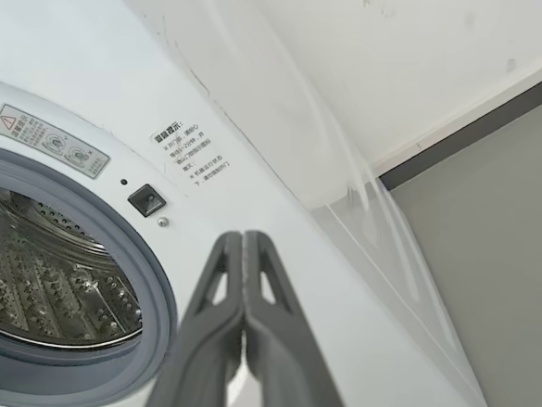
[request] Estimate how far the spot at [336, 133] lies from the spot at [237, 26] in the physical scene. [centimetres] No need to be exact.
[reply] 30 cm
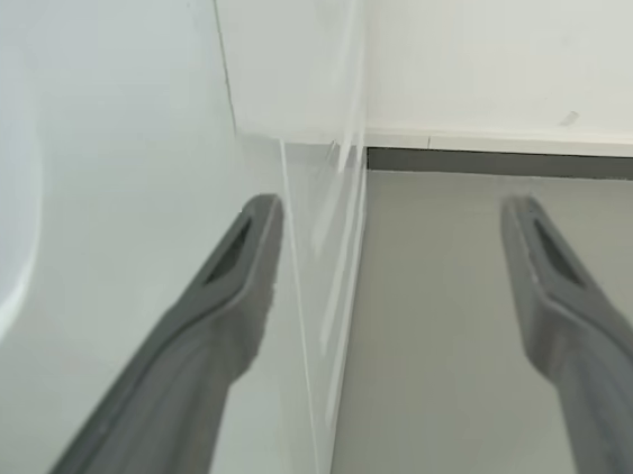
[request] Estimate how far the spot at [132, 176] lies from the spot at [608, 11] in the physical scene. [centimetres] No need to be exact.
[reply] 70 cm
